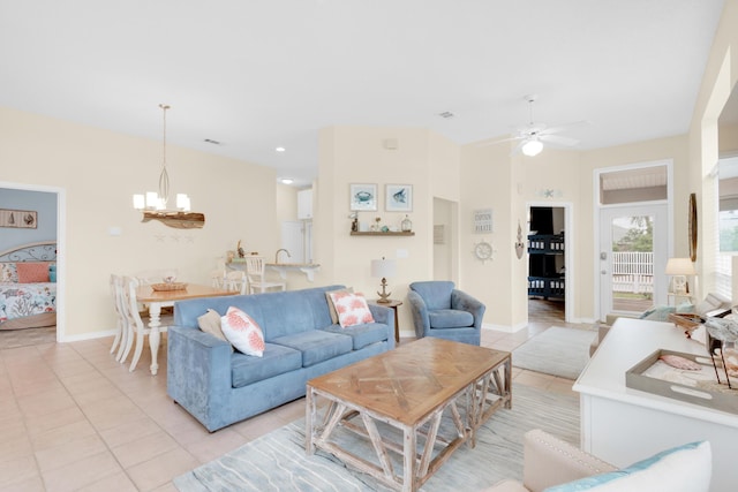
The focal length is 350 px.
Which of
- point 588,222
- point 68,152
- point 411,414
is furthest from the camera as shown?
point 588,222

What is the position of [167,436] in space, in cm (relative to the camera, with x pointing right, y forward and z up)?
(-134, 234, -127)

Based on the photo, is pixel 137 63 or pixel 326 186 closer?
pixel 137 63

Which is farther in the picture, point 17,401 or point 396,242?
point 396,242

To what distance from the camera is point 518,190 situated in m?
5.54

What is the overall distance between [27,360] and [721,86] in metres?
7.34

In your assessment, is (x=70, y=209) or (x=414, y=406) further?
(x=70, y=209)

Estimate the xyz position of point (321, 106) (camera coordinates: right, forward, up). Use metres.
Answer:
(-0.58, 4.27, 1.70)

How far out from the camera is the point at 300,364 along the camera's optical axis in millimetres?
2848

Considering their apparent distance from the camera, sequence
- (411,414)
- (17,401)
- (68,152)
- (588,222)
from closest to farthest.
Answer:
1. (411,414)
2. (17,401)
3. (68,152)
4. (588,222)

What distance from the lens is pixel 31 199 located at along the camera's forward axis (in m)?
6.61

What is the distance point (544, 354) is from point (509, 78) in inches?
123

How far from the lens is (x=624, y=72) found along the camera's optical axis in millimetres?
3422

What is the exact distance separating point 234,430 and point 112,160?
461cm

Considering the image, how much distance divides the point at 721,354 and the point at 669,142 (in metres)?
5.59

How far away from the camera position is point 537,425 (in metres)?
2.45

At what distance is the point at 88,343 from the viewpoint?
15.1ft

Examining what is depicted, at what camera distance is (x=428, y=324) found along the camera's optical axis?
4117mm

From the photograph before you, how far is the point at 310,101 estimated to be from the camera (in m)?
4.14

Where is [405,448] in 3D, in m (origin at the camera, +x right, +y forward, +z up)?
(0.18, 1.69, -0.98)

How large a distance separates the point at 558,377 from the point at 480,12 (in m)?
3.29

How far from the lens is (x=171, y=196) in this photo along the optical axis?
224 inches

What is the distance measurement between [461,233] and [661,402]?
4816mm
